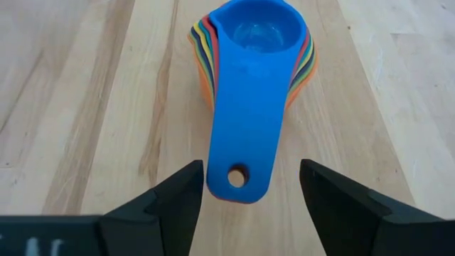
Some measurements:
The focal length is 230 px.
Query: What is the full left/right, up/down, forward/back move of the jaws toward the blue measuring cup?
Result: Move 0.009 m right, 0.066 m up and 0.058 m forward.
